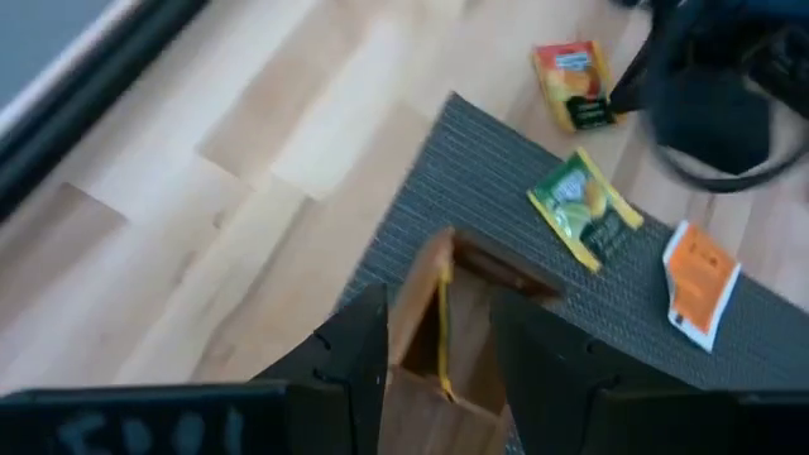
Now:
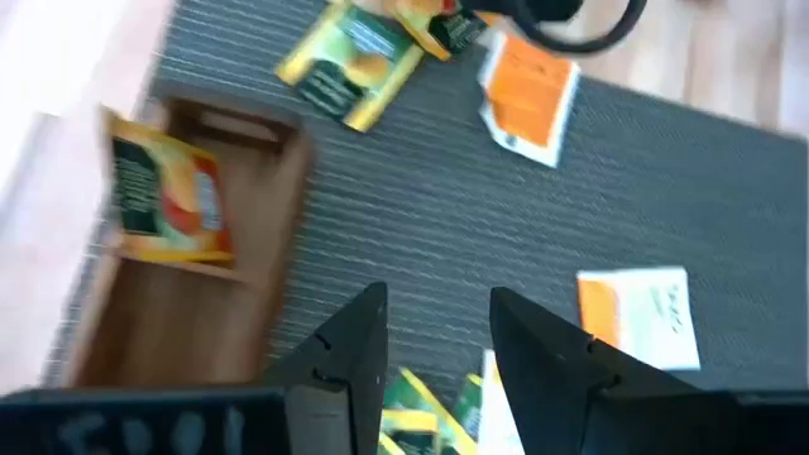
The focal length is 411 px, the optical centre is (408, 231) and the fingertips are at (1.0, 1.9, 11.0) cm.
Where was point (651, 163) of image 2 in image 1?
[779, 362]
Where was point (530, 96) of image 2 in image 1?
[700, 283]
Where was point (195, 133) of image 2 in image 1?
[453, 262]
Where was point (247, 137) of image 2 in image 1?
[490, 274]
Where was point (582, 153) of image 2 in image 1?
[732, 344]
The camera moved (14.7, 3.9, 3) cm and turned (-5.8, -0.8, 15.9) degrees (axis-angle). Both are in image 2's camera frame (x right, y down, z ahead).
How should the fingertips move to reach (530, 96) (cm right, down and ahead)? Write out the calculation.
In image 1: (700, 283)
Lens distortion: small
Without the rotation = (700, 283) rotated by (5.8, 0.8, -15.9) degrees = (707, 158)
Disparity in x = 707 − 530 = 177 px
Pixels from centre = 707 − 408 = 299 px
Depth = (focal length × move right − pixels from centre × move ahead) ÷ disparity = (411 × 14.7 − 299 × 3) ÷ 177 = (6041.7 − 897) ÷ 177 = 5144.7 ÷ 177 = 29.1 cm
Right of the camera = (x − centre x) × depth ÷ focal length = (530 − 408) × 29.1 ÷ 411 = 8.6 cm
Down from the camera = (y − centre y) × depth ÷ focal length = (96 − 231) × 29.1 ÷ 411 = -9.6 cm
Offset = (right, down, depth) − fingertips = (8.6, -9.6, 29.1) − (1.0, 1.9, 11.0) = (7.6, -11.5, 18.1) cm
Would the fingertips close on that exact spot? no
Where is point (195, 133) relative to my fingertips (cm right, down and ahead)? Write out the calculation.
In image 1: (453, 262)
Lens distortion: small
Without the rotation = (453, 262) rotated by (5.8, 0.8, -15.9) degrees = (460, 207)
Disparity in x = 460 − 195 = 265 px
Pixels from centre = 460 − 408 = 52 px
Depth = (focal length × move right − pixels from centre × move ahead) ÷ disparity = (411 × 14.7 − 52 × 3) ÷ 265 = (6041.7 − 156) ÷ 265 = 5885.7 ÷ 265 = 22.2 cm
Right of the camera = (x − centre x) × depth ÷ focal length = (195 − 408) × 22.2 ÷ 411 = -11.5 cm
Down from the camera = (y − centre y) × depth ÷ focal length = (133 − 231) × 22.2 ÷ 411 = -5.3 cm
Offset = (right, down, depth) − fingertips = (-11.5, -5.3, 22.2) − (1.0, 1.9, 11.0) = (-12.5, -7.2, 11.2) cm
Would the fingertips close on that exact spot? no
